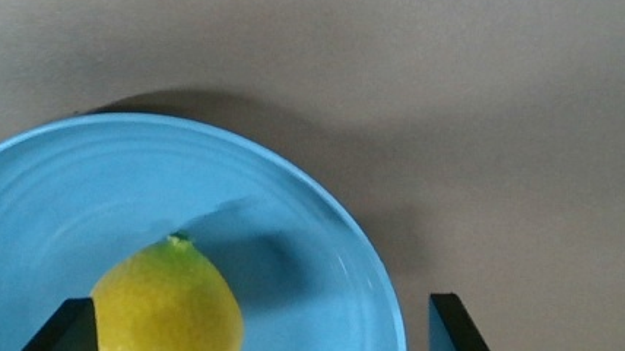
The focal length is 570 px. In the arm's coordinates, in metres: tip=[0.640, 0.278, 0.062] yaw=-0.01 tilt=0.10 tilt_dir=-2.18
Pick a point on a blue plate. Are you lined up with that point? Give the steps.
Blue plate: pixel (24, 230)
Spot straight below the gripper: (278, 230)
Error right in the image ≈ -0.097 m
Error up in the image ≈ 0.001 m
Image right, in the arm's axes = (cos(yaw), sin(yaw)) = (cos(-0.01), sin(-0.01)) = (1.000, -0.010)
Image up, in the arm's axes = (-sin(yaw), cos(yaw)) = (0.010, 1.000)
Move = error right · image right + error up · image up = -0.097 · (1.000, -0.010) + 0.001 · (0.010, 1.000) = (-0.097, 0.002) m
Target = tip + move = (0.640, 0.278) + (-0.097, 0.002) = (0.543, 0.280) m
Length of the move = √((-0.097)² + 0.002²) = 0.097 m
Lined up (within 0.02 m)? 0.097 ≥ 0.02, so no
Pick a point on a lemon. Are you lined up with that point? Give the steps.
Lemon: pixel (170, 321)
Spot straight below the gripper: (278, 230)
Error right in the image ≈ -0.032 m
Error up in the image ≈ -0.014 m
Image right, in the arm's axes = (cos(yaw), sin(yaw)) = (cos(-0.01), sin(-0.01)) = (1.000, -0.010)
Image up, in the arm's axes = (-sin(yaw), cos(yaw)) = (0.010, 1.000)
Move = error right · image right + error up · image up = -0.032 · (1.000, -0.010) + (-0.014) · (0.010, 1.000) = (-0.032, -0.014) m
Target = tip + move = (0.640, 0.278) + (-0.032, -0.014) = (0.608, 0.264) m
Length of the move = √((-0.032)² + (-0.014)²) = 0.035 m
Lined up (within 0.02 m)? 0.035 ≥ 0.02, so no
